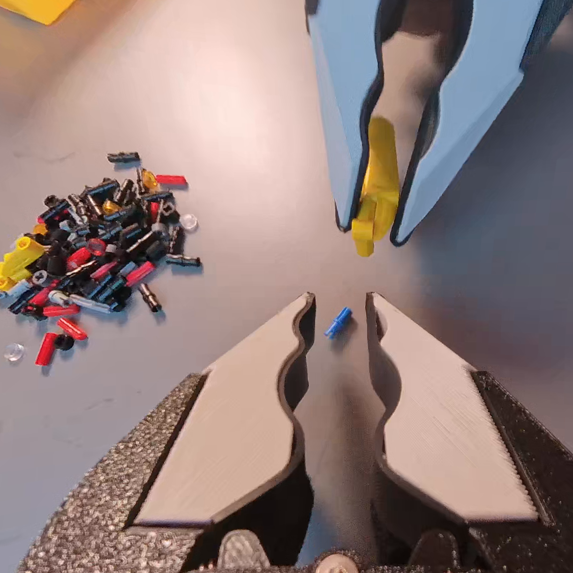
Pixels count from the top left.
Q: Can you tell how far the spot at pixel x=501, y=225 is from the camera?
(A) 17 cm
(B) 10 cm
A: A
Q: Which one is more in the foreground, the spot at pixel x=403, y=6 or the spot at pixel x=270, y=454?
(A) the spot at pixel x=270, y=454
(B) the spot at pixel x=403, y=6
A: A
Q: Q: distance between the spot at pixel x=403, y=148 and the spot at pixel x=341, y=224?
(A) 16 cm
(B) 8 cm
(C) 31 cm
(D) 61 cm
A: B
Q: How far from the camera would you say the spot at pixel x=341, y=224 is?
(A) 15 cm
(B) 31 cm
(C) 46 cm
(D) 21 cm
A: A
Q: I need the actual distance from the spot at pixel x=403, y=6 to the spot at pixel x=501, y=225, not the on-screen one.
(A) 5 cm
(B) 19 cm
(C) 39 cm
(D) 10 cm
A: D
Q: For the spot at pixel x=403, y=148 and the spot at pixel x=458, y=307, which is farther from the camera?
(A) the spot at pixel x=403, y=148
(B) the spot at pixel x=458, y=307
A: A
